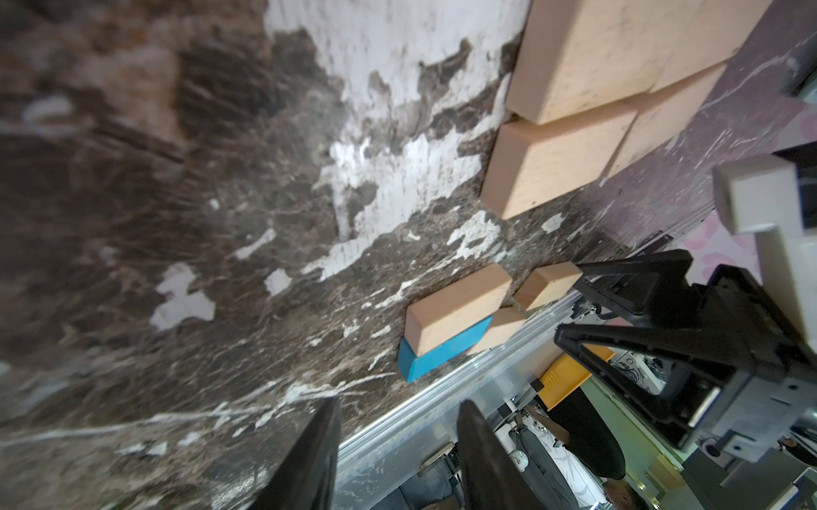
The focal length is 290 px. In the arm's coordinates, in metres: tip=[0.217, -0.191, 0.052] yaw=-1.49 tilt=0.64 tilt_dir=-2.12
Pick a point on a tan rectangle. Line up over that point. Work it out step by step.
Tan rectangle: at (447, 312)
Going straight down, the gripper lands at: (347, 316)
Error right in the picture ≈ 0.045 m
Error up in the picture ≈ -0.017 m
Picture right, in the arm's axes = (cos(yaw), sin(yaw)) = (cos(-1.49), sin(-1.49)) = (0.081, -0.997)
Picture up, in the arm's axes = (-sin(yaw), cos(yaw)) = (0.997, 0.081)
Move = error right · picture right + error up · picture up = 0.045 · (0.081, -0.997) + (-0.017) · (0.997, 0.081) = (-0.013, -0.046) m
New position = tip + move = (0.217, -0.191) + (-0.013, -0.046) = (0.204, -0.237) m
Length of the move = √((-0.013)² + (-0.046)²) = 0.048 m
Lined up already (within 0.02 m)? 0.048 ≥ 0.02, so no
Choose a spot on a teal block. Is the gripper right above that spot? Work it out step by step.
Teal block: at (412, 365)
Going straight down, the gripper lands at: (347, 316)
Error right in the picture ≈ 0.026 m
Error up in the picture ≈ -0.051 m
Picture right, in the arm's axes = (cos(yaw), sin(yaw)) = (cos(-1.49), sin(-1.49)) = (0.081, -0.997)
Picture up, in the arm's axes = (-sin(yaw), cos(yaw)) = (0.997, 0.081)
Move = error right · picture right + error up · picture up = 0.026 · (0.081, -0.997) + (-0.051) · (0.997, 0.081) = (-0.049, -0.030) m
New position = tip + move = (0.217, -0.191) + (-0.049, -0.030) = (0.168, -0.221) m
Length of the move = √((-0.049)² + (-0.030)²) = 0.057 m
Lined up (within 0.02 m)? 0.057 ≥ 0.02, so no
